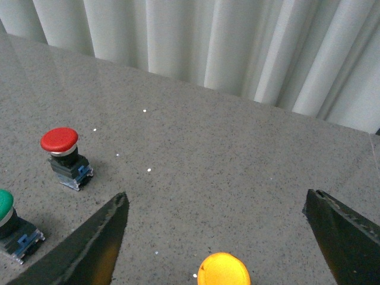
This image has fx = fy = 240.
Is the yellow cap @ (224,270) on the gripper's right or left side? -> right
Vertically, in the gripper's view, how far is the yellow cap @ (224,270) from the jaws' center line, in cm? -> 9.9 cm down
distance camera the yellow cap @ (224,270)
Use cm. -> 17.5 cm
